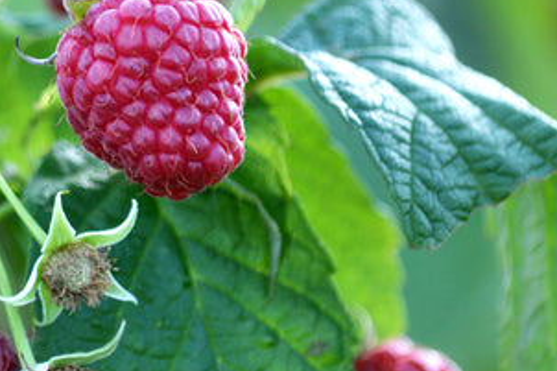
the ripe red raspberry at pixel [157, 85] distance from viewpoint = 24.5 cm
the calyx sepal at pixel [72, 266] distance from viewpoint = 25.3 cm
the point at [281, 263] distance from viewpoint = 26.9 cm
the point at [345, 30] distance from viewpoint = 28.8 cm
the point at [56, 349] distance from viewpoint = 25.6 cm
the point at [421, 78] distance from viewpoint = 27.3 cm
